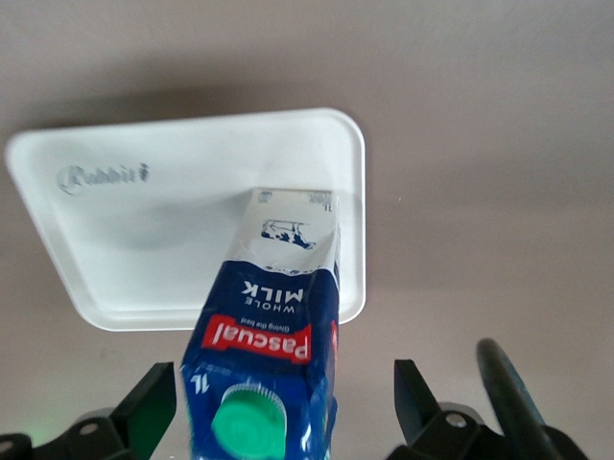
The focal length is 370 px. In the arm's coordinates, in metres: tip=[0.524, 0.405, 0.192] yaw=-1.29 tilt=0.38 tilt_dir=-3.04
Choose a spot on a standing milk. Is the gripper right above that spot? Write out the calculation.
Standing milk: at (270, 335)
Where the gripper would land: (286, 358)
Offset right in the picture ≈ -0.009 m
Offset up in the picture ≈ 0.001 m
Picture right, in the arm's axes = (cos(yaw), sin(yaw)) = (cos(-1.29), sin(-1.29)) = (0.277, -0.961)
Picture up, in the arm's axes = (-sin(yaw), cos(yaw)) = (0.961, 0.277)
Move = offset right × picture right + offset up × picture up = -0.009 × (0.277, -0.961) + 0.001 × (0.961, 0.277) = (-0.002, 0.009) m
Goal = tip + move = (0.524, 0.405) + (-0.002, 0.009) = (0.522, 0.414) m
Length of the move = √((-0.002)² + 0.009²) = 0.009 m
Lined up (within 0.02 m)? 0.009 < 0.02, so yes
